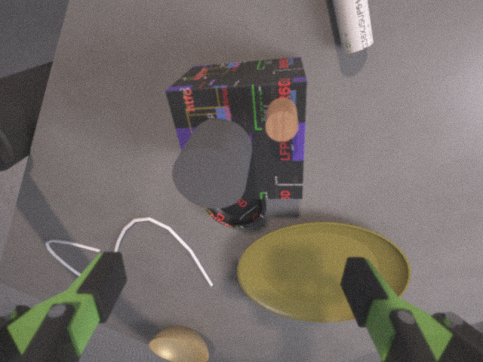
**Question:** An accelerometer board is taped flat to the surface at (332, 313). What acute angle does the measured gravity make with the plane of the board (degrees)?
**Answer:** 64°

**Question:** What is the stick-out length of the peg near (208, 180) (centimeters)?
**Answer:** 4 cm

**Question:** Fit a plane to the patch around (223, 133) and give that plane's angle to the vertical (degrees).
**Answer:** 0°

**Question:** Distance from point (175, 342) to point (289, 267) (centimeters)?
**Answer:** 37 cm

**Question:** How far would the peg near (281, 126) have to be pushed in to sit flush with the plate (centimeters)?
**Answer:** 2 cm

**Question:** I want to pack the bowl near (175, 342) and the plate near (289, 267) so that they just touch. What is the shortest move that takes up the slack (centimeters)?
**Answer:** 18 cm

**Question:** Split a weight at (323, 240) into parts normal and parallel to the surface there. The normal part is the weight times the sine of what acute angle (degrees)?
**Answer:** 90°

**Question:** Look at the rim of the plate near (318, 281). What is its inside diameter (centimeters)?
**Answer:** 22 cm

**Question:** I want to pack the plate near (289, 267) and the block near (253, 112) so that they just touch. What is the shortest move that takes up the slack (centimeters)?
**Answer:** 8 cm

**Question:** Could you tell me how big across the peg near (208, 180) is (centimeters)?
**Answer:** 5 cm

